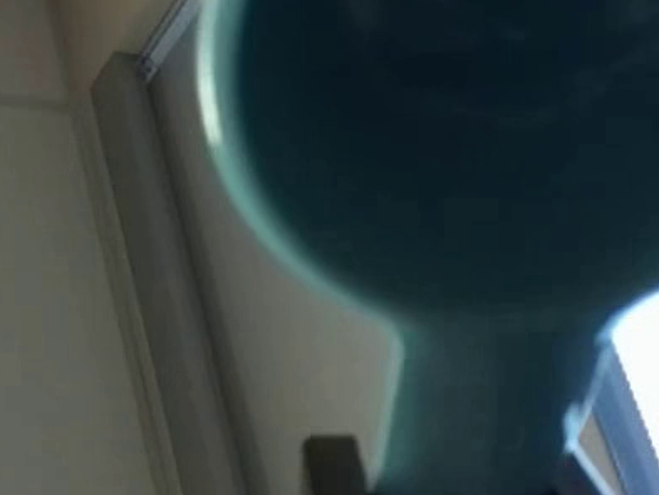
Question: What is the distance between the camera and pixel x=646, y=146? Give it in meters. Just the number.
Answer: 0.13

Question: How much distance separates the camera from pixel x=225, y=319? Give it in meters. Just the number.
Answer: 1.51

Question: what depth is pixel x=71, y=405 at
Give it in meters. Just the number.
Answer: 1.50

